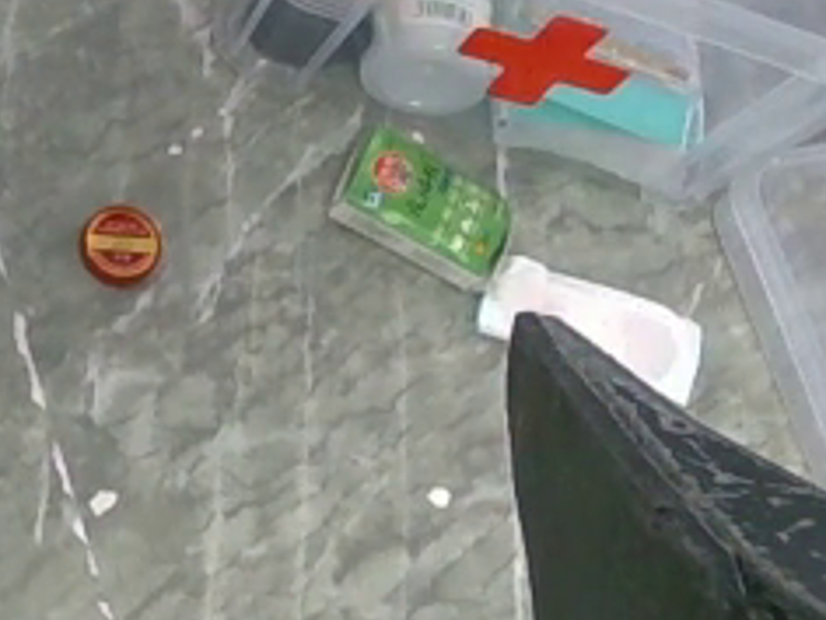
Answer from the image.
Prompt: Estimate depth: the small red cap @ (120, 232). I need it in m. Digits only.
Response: 0.443

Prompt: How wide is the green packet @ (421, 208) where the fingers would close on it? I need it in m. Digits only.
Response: 0.036

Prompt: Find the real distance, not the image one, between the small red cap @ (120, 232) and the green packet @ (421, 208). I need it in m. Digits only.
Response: 0.103

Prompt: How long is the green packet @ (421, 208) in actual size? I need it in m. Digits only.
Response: 0.059

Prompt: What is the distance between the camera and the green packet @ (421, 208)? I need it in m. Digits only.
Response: 0.468

